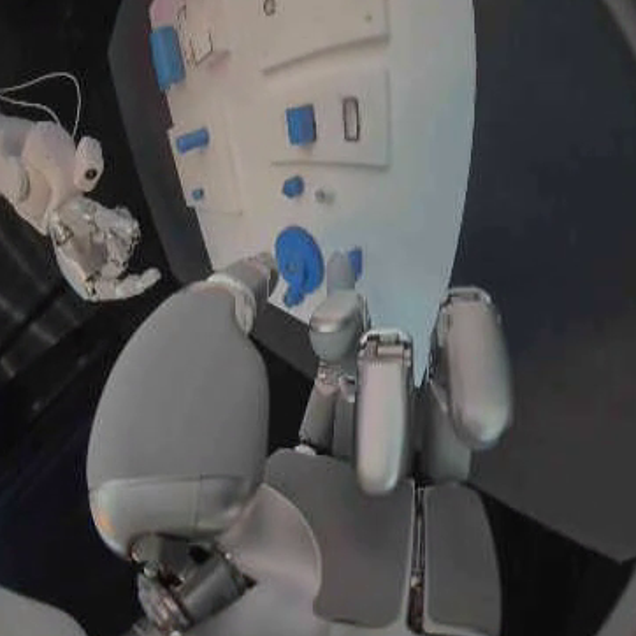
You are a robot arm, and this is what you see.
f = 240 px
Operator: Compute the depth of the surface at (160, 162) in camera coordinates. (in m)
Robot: Approx. 0.358m.
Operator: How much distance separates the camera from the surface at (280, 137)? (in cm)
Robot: Approx. 18.0cm.
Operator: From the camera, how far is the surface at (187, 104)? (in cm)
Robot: Approx. 22.6cm.
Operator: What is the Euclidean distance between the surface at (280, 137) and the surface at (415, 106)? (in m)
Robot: Approx. 0.114m.
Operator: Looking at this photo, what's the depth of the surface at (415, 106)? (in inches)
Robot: Approx. 4.6in.
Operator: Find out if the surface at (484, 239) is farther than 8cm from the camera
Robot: Yes.
